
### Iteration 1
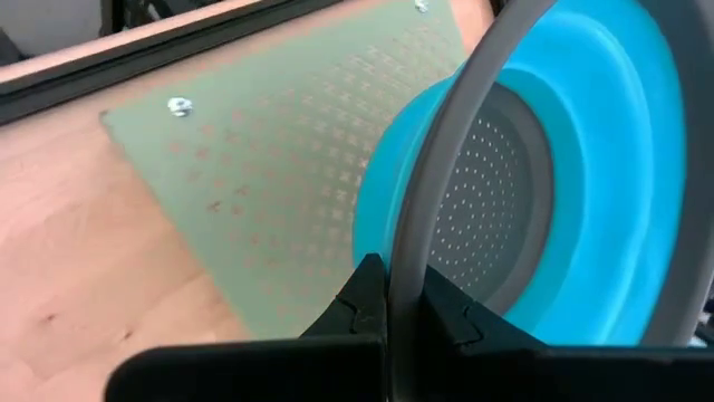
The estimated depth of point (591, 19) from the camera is 134 mm.
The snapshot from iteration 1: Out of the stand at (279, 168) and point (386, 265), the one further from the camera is the stand at (279, 168).

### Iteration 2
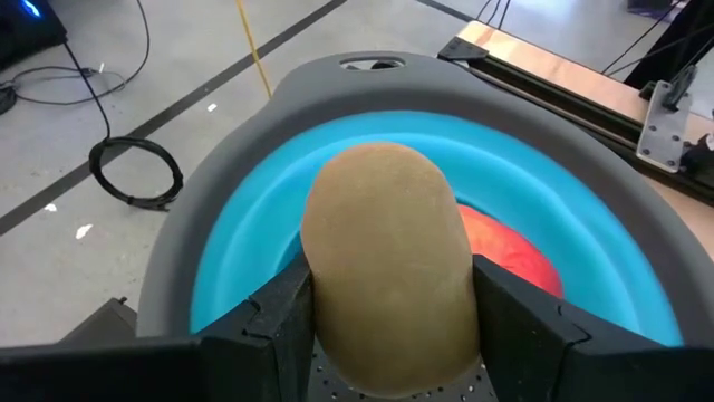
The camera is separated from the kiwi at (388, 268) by 89 mm.
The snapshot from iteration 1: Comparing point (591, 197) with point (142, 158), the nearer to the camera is point (142, 158).
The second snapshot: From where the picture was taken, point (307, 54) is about 1935 mm away.
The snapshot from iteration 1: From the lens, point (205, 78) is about 161 mm away.
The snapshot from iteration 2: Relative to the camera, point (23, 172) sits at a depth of 1362 mm.
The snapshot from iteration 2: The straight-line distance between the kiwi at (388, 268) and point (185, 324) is 69 mm.
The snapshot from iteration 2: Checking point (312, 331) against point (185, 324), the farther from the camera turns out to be point (185, 324).
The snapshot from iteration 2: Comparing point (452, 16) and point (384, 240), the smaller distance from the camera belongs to point (384, 240).
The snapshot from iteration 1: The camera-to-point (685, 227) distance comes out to 169 mm.
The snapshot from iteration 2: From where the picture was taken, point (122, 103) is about 1633 mm away.
